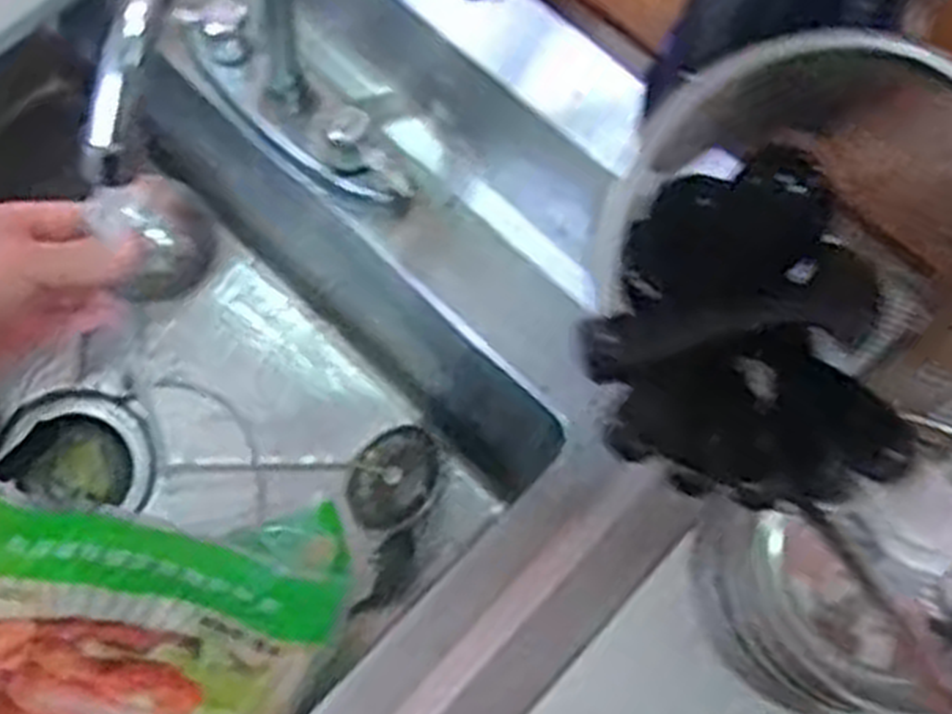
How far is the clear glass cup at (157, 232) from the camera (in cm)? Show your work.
Edge pixels: (130, 181), (183, 295)
Real span ≈ 6.0 cm
Apparent span = √((183 - 130)² + (295 - 181)²) = 126 px
Focal length ≈ 1130 px
Depth = focal length · real span / apparent span = 1130 · 6.0 / 126 = 53.8 cm
